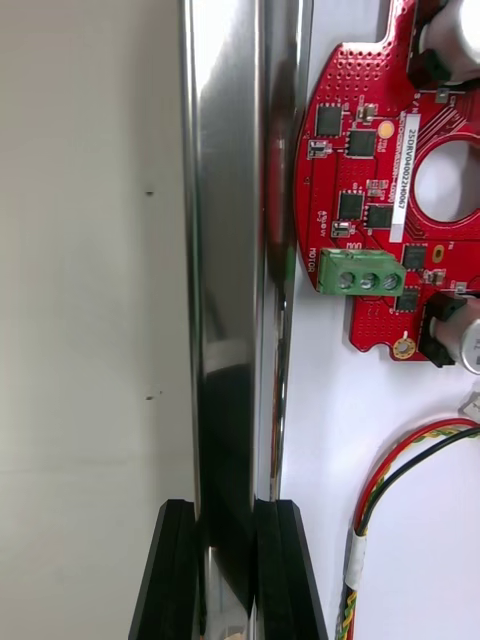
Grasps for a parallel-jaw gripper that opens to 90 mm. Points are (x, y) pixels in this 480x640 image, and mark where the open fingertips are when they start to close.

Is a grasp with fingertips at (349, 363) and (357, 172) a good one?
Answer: Yes

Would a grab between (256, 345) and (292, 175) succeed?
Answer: No

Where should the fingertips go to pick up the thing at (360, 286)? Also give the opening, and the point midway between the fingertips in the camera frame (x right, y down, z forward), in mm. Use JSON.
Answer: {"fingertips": [[351, 327], [356, 217]], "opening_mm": 33, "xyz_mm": [36, -13, 116]}

